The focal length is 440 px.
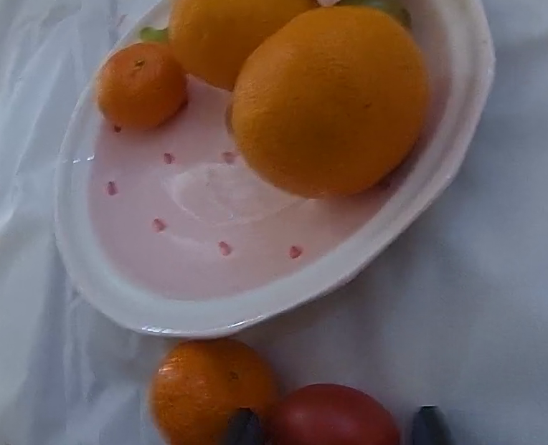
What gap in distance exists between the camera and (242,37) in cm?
15.3

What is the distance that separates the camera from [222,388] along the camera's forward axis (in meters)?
0.120

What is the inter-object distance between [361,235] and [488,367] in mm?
49

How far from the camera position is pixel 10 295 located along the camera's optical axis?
227mm

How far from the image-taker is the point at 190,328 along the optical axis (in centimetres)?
13.0

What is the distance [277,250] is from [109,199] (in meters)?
0.099

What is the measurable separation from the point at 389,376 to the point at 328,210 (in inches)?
2.24

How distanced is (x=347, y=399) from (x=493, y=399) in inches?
1.57

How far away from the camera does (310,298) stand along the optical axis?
11.4cm

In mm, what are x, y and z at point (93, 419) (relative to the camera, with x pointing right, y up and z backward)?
(-84, -83, -173)

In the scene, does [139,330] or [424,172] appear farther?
[139,330]

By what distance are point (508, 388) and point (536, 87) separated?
0.093 meters

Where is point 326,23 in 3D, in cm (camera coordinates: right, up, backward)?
(1.3, 5.7, -11.6)

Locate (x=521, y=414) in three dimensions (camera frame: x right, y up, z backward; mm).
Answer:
(63, -47, -92)

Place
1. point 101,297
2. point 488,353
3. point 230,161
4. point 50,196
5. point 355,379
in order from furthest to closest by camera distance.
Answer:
point 50,196, point 230,161, point 101,297, point 355,379, point 488,353

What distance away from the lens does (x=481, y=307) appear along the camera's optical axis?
0.107 m

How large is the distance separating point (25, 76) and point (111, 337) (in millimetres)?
277

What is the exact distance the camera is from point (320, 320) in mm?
135

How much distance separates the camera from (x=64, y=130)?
250 mm

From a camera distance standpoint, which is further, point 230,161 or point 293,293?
point 230,161

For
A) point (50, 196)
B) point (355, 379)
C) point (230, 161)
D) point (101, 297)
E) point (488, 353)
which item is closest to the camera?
point (488, 353)

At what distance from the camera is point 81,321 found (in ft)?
0.635

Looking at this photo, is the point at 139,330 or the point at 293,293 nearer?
the point at 293,293
